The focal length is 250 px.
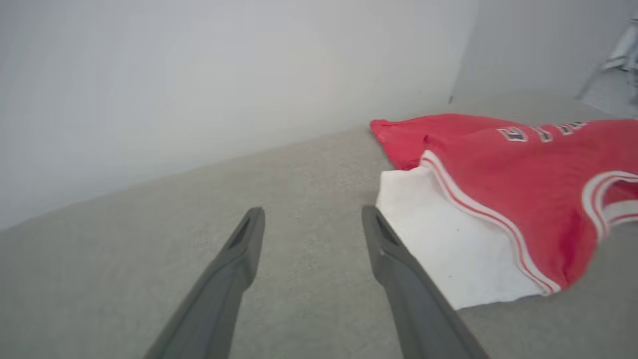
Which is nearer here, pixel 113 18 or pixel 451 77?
pixel 113 18

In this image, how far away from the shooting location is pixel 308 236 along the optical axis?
0.769 ft

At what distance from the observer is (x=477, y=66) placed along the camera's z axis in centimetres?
59.9

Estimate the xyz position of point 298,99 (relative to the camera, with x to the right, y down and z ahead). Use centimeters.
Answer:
(-3.7, -14.0, 47.1)

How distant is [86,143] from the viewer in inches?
14.77

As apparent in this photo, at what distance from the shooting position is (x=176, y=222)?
26.6cm

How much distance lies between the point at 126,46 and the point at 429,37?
0.535 m

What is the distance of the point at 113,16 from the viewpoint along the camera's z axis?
0.300 m

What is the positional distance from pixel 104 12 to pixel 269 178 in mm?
298

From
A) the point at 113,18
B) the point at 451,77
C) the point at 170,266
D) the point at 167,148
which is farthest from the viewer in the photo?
the point at 451,77

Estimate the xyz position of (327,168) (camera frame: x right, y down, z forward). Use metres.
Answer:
(0.012, -0.006, 0.313)

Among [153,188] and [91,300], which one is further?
[153,188]

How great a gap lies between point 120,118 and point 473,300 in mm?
503

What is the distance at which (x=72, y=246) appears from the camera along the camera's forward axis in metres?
0.255

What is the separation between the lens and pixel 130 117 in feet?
1.243

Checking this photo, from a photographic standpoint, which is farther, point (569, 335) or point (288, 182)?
point (288, 182)

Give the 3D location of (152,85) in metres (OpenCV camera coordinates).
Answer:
(-0.251, -0.133, 0.365)

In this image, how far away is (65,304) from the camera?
205 mm

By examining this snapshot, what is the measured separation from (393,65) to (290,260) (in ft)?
1.495

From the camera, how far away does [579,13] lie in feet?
2.120

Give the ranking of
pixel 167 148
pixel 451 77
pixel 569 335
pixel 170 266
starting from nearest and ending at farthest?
1. pixel 569 335
2. pixel 170 266
3. pixel 167 148
4. pixel 451 77

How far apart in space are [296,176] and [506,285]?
0.228 metres

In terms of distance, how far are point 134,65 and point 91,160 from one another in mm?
184
